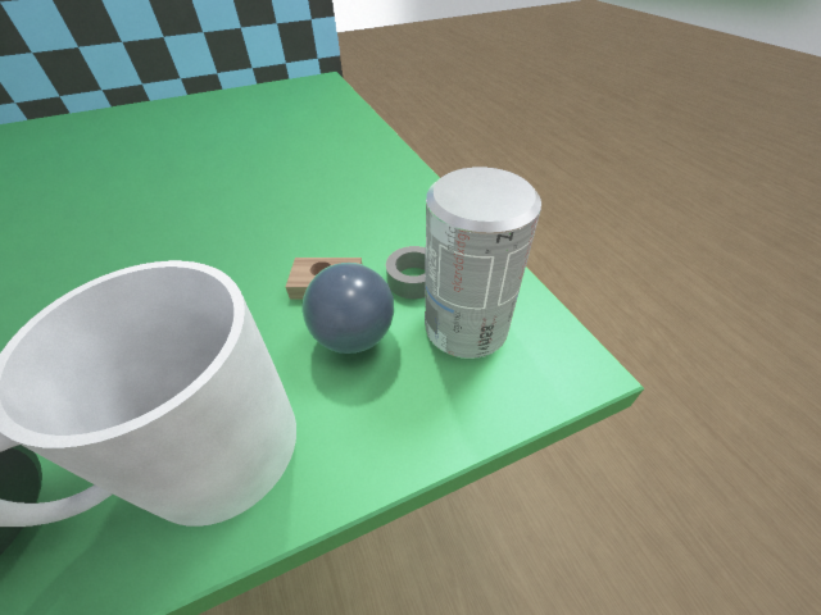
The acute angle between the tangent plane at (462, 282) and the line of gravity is 0 degrees.
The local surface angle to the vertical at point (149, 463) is 1 degree.
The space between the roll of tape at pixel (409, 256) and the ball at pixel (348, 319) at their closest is 2.5 cm.
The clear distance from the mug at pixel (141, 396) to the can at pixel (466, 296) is 10.8 cm.
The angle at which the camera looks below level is 47 degrees.
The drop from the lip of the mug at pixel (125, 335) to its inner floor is 11.0 cm.
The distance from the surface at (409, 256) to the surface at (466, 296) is 12.4 cm.
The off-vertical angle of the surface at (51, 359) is 0 degrees.
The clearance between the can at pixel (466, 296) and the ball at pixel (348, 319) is 2.3 cm.
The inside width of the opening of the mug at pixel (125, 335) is 9.1 cm.
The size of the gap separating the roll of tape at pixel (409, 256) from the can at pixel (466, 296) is 1.3 cm.
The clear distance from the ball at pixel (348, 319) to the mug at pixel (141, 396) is 3.5 cm.
